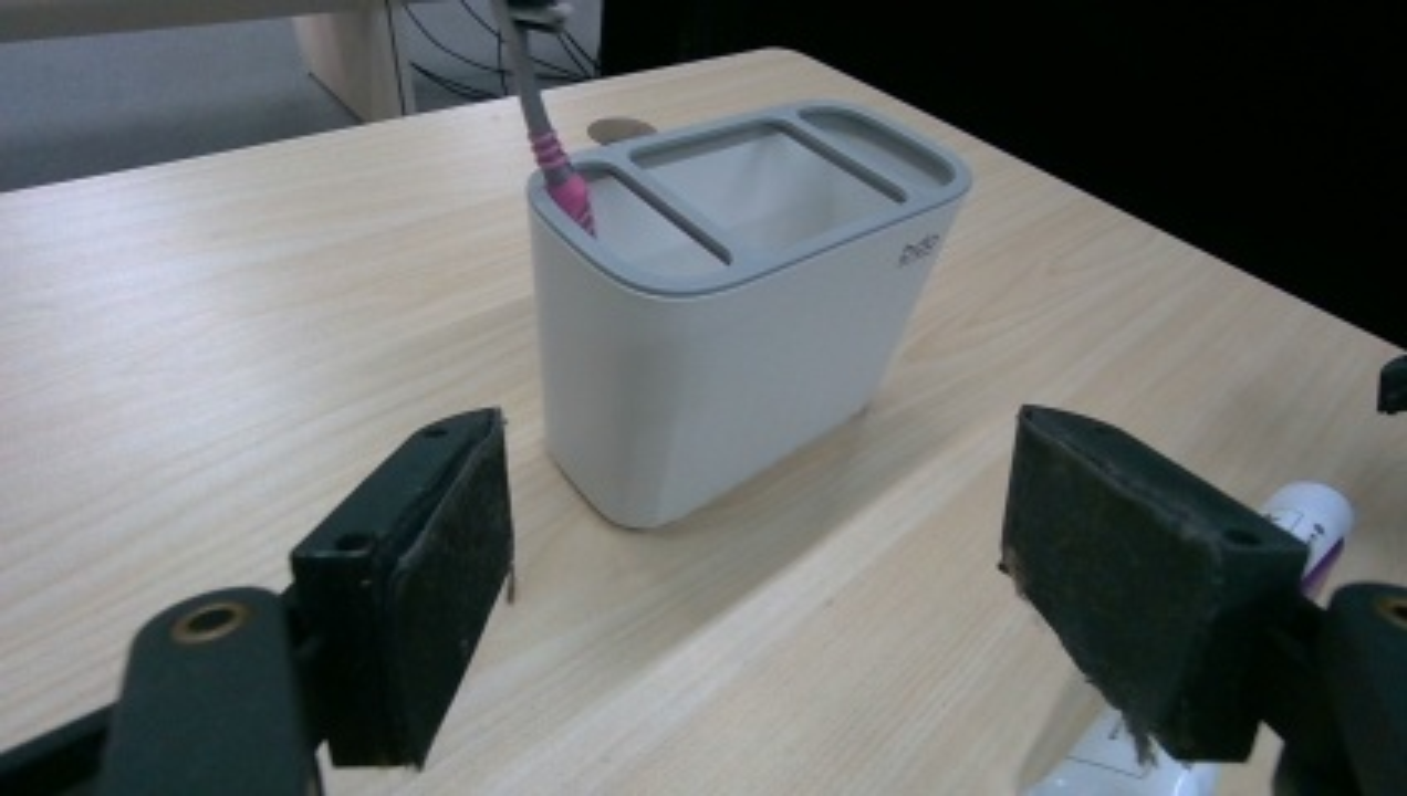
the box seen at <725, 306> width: 5.6in
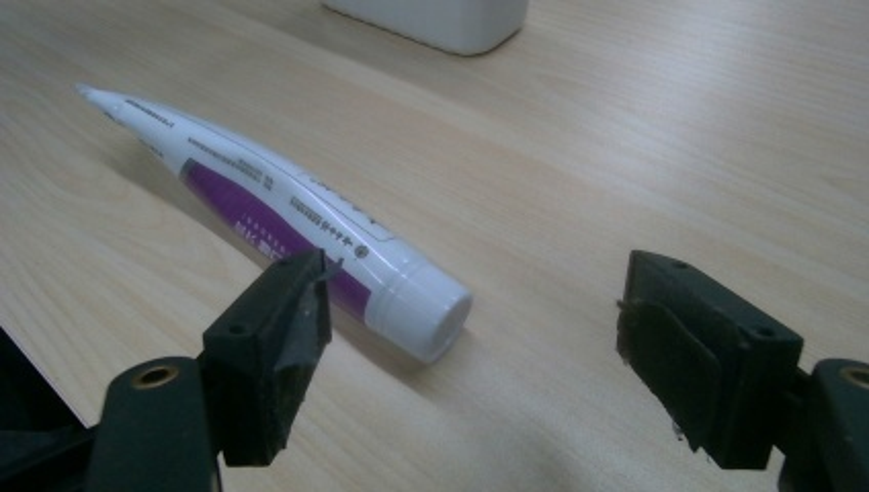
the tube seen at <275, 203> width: 1.4in
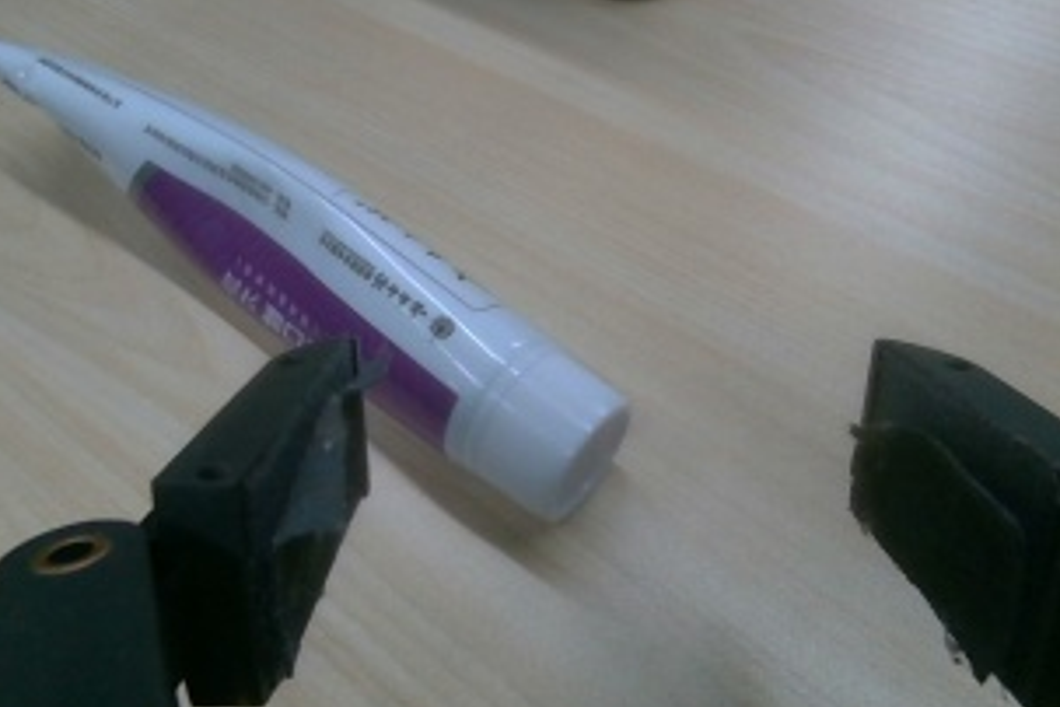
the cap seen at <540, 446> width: 1.0in
